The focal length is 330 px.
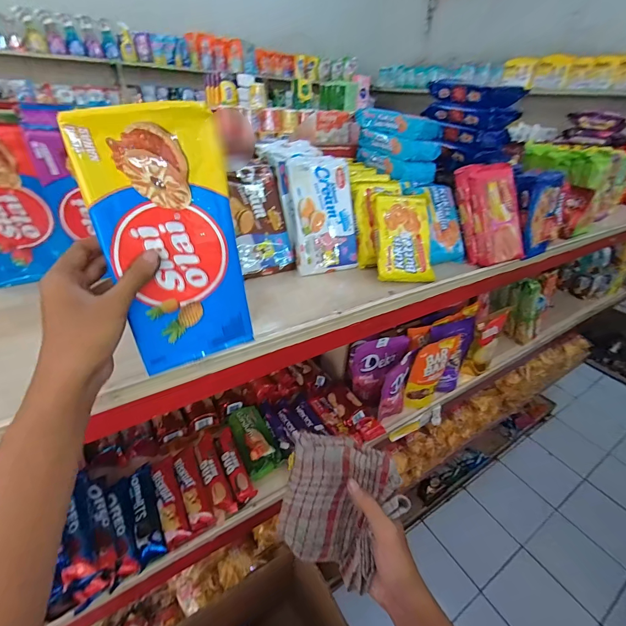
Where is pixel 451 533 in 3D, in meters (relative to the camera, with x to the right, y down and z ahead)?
(0.610, 0.971, 1.463)

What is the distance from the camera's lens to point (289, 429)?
30.67 inches

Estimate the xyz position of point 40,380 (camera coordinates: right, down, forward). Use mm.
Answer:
(-193, 48, 235)

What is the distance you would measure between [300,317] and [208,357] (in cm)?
14.9

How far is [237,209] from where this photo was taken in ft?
1.901

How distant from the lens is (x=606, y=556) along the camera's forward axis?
1.462 m

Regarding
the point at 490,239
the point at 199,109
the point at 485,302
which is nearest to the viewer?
the point at 199,109

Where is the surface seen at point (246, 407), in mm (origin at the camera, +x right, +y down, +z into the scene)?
(-163, 230, 809)

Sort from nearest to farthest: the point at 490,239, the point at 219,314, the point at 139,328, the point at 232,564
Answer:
1. the point at 139,328
2. the point at 219,314
3. the point at 490,239
4. the point at 232,564

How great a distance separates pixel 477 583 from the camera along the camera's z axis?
4.332 feet

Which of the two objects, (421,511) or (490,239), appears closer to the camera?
(490,239)

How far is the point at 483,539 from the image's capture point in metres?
1.471

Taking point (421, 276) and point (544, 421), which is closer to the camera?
point (421, 276)

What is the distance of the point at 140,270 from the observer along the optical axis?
28.5 cm

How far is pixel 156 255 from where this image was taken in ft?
0.969

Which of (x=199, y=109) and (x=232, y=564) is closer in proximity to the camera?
(x=199, y=109)

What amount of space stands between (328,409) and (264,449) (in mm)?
201

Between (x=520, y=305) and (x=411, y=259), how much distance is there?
777mm

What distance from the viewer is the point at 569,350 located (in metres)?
1.511

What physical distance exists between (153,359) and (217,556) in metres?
0.687

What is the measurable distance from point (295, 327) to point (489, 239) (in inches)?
18.52

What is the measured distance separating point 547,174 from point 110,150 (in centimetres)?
79.4

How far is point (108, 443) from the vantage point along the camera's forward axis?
0.699 metres
